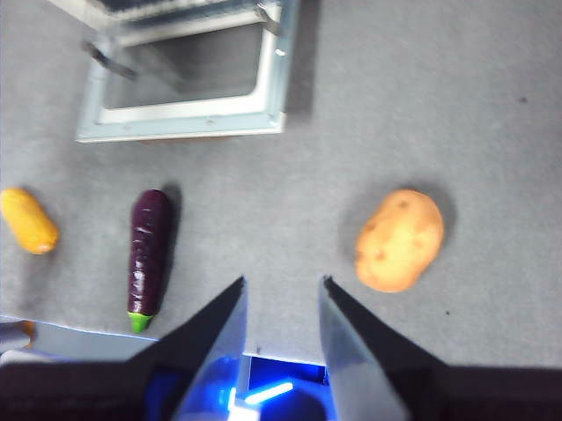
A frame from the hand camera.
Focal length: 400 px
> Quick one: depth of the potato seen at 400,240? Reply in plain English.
About 12.8 inches.
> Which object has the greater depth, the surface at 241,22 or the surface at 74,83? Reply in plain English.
Farther: the surface at 74,83
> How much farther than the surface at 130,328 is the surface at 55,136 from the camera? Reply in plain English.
4.3 inches farther.
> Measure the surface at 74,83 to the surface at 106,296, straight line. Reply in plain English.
It comes to 12.9 inches.
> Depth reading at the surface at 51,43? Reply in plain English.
Looks like 25.4 inches.
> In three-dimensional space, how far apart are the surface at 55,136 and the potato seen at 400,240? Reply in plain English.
Roughly 21.3 inches in a straight line.
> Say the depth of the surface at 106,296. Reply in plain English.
20.7 inches from the camera.
